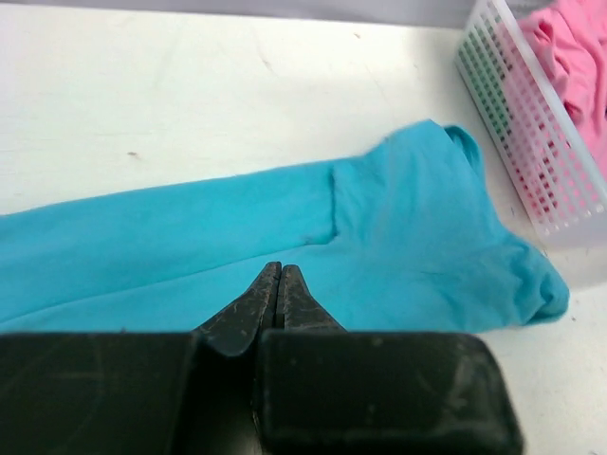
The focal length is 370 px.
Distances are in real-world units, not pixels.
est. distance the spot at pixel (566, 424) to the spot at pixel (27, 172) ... 50.8 cm
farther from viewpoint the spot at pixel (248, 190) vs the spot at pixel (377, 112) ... the spot at pixel (377, 112)
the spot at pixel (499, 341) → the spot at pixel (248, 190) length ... 27.3 cm
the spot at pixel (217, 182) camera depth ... 31.3 cm
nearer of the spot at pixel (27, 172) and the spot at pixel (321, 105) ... the spot at pixel (27, 172)
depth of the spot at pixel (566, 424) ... 33.5 cm
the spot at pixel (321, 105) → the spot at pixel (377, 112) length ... 6.7 cm
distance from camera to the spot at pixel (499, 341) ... 34.8 cm
